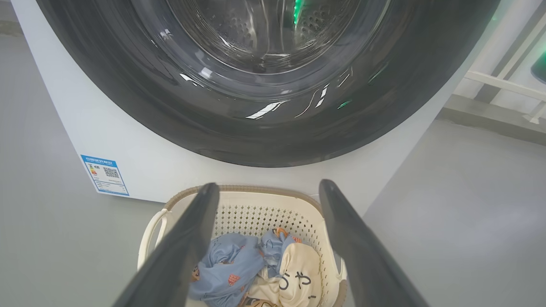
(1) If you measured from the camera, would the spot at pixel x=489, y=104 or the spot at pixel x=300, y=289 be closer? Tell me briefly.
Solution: It's the spot at pixel x=300, y=289.
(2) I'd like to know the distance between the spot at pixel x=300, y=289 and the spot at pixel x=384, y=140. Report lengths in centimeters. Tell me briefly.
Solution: Approximately 27 cm.
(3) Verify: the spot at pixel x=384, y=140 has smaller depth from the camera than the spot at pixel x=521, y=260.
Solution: yep
